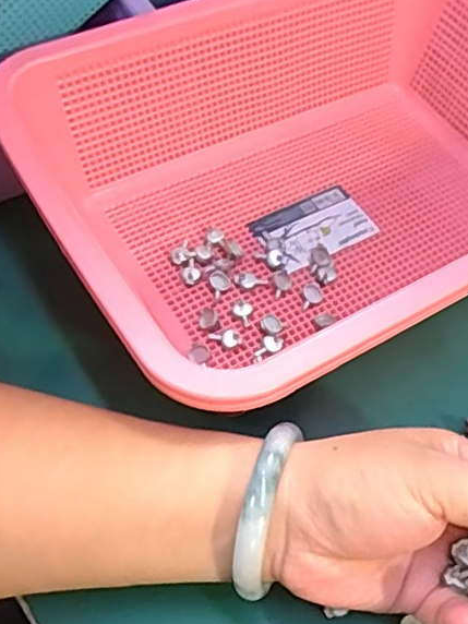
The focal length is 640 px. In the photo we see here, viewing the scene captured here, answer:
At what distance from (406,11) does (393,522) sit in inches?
13.94

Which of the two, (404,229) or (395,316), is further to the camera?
(404,229)

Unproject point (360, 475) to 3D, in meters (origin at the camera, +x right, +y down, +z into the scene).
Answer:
(0.043, 0.055, 0.208)

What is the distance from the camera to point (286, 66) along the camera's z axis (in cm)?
41.7

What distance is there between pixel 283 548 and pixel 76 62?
26.2 cm

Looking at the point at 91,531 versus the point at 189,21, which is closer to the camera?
the point at 91,531

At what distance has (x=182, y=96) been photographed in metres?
0.394

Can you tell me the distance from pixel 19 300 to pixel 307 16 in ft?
0.778

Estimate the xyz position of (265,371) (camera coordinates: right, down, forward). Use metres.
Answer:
(0.012, 0.023, 0.239)

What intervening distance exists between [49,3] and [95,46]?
43 mm

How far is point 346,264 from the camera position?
370 mm

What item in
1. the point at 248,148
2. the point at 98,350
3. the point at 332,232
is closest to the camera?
the point at 98,350

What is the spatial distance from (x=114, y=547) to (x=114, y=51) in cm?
25.1

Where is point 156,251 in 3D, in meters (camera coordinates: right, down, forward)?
(-0.043, -0.033, 0.372)

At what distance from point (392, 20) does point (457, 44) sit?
0.150ft

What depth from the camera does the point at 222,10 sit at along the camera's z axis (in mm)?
376

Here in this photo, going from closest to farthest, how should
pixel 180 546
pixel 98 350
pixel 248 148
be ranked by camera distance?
1. pixel 180 546
2. pixel 98 350
3. pixel 248 148

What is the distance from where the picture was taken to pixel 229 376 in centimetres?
23.8

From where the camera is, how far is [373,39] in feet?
1.437

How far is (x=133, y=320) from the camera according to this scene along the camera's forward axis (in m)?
0.256

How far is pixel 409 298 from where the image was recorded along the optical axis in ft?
0.853

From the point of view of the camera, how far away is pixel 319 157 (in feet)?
1.393

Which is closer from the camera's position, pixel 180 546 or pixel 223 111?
pixel 180 546
